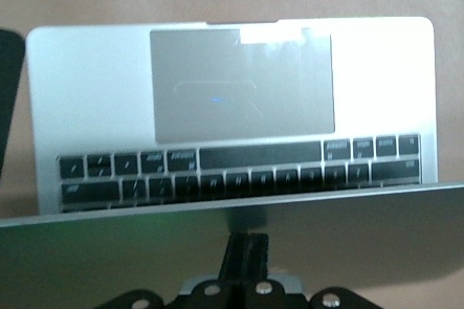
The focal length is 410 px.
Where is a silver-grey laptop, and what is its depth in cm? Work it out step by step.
Pixel: (156, 115)
Edge pixels: (33, 121), (434, 99)
Size in pixels = sqrt((434 - 33)^2 + (121 - 99)^2) = 402 px
Real size: about 30.3 cm
Distance from the camera = focal length * real size / size in pixels = 410 * 30.3 / 402 = 30.9 cm
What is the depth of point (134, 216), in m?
0.140
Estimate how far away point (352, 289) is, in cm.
32.4
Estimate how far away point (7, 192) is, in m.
0.288
